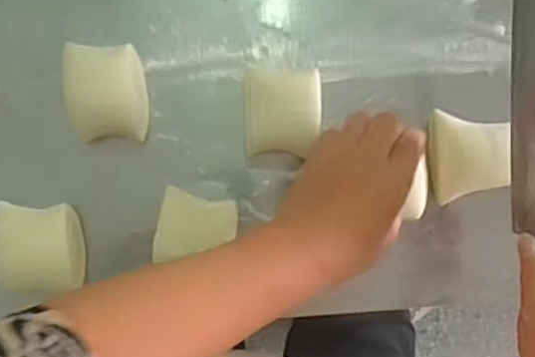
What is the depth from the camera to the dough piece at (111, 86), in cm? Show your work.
Edges: (91, 45), (91, 142)
Real span parallel to the image plane ≈ 7.5 cm
Apparent span = 142 − 45 = 97 px
Focal length ≈ 660 px
Distance from the camera = focal length × real span / apparent span = 660 × 7.5 / 97 = 51.0 cm
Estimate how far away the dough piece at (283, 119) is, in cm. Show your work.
Edges: (282, 69), (283, 153)
Real span parallel to the image plane ≈ 6.8 cm
Apparent span = √((283 − 282)² + (153 − 69)²) = 84 px
Distance from the camera = focal length × real span / apparent span = 660 × 6.8 / 84 = 53.4 cm
